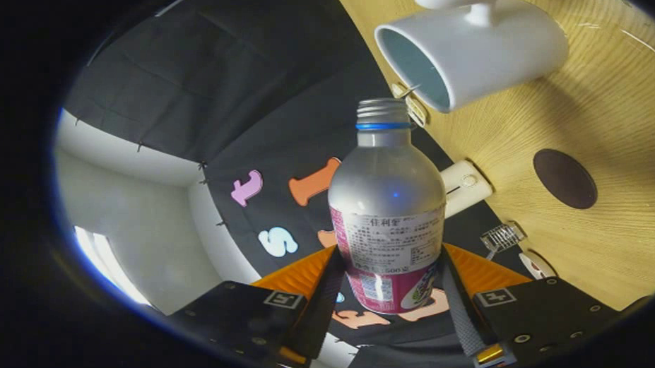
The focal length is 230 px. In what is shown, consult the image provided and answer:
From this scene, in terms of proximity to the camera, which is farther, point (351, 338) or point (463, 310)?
point (351, 338)

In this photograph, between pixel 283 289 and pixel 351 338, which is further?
pixel 351 338

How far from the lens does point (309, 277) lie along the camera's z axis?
0.107m

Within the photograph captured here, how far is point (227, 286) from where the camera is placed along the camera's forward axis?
0.089 m

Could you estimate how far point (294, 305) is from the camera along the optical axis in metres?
0.077

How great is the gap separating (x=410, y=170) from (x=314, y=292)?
7.7cm

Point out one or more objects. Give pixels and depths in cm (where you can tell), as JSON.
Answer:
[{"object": "coaster", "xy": [565, 179]}, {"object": "mug", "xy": [482, 54]}, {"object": "table", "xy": [646, 115]}, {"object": "bottle", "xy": [388, 215], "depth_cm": 9.6}]

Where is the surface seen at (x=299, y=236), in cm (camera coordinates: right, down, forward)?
(-11.3, 22.8, 85.6)

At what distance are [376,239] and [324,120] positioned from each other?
0.734m

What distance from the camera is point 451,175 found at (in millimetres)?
371

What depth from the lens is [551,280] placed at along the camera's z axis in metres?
0.052

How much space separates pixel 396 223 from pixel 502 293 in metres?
0.058

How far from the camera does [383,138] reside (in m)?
0.102

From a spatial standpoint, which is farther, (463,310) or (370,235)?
(370,235)

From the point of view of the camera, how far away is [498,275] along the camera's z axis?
0.079m

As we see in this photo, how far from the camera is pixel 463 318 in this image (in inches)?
2.55

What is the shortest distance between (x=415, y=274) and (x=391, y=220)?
43mm

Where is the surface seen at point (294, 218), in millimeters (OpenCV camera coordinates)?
(-125, 148, 858)
